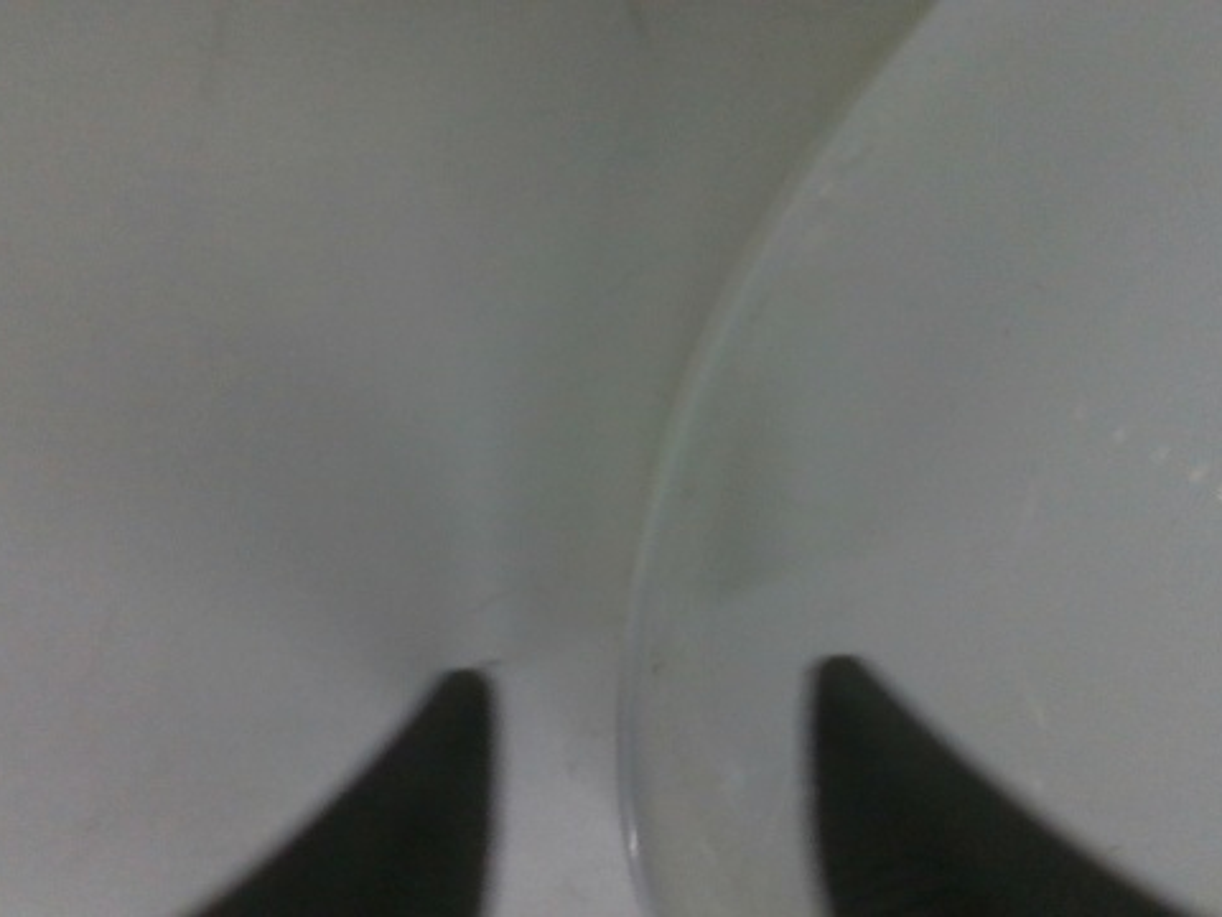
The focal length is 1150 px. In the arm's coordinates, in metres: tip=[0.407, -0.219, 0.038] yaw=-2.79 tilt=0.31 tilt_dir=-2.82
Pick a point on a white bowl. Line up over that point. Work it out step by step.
White bowl: pixel (1078, 459)
Spot straight below the gripper: (619, 664)
Offset right in the picture ≈ 0.058 m
Offset up in the picture ≈ 0.016 m
Picture right, in the arm's axes = (cos(yaw), sin(yaw)) = (cos(-2.79), sin(-2.79)) = (-0.939, -0.344)
Picture up, in the arm's axes = (-sin(yaw), cos(yaw)) = (0.344, -0.939)
Move = offset right × picture right + offset up × picture up = 0.058 × (-0.939, -0.344) + 0.016 × (0.344, -0.939) = (-0.049, -0.035) m
Target = tip + move = (0.407, -0.219) + (-0.049, -0.035) = (0.358, -0.254) m
Length of the move = √((-0.049)² + (-0.035)²) = 0.060 m
Lined up to begin with (within 0.02 m)? 0.060 ≥ 0.02, so no
